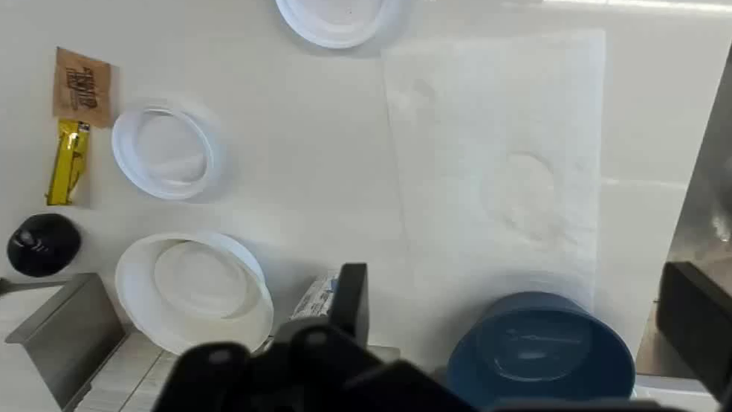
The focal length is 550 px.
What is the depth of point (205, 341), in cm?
57.6
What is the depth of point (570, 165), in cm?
48.5
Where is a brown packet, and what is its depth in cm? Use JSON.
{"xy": [82, 73], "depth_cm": 49.4}
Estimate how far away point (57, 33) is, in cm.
48.0
